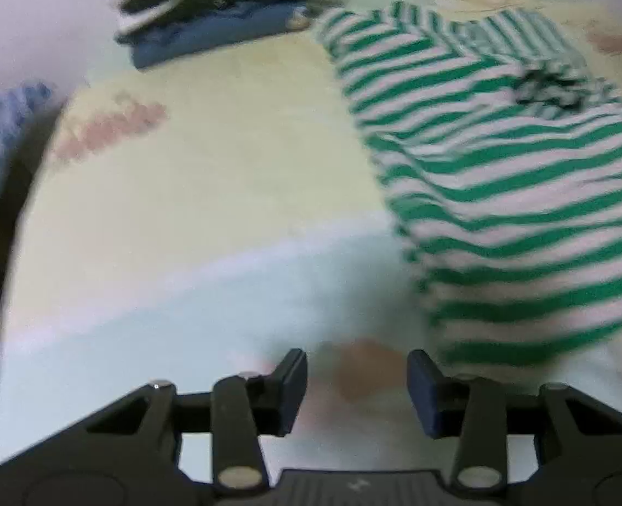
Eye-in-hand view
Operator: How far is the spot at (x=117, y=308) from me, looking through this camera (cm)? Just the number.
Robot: 22.1
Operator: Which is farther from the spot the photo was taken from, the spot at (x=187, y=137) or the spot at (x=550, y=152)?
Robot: spot at (x=187, y=137)
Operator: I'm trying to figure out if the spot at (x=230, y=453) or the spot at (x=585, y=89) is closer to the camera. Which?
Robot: spot at (x=230, y=453)
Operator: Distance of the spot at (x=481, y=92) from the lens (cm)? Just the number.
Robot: 23.6
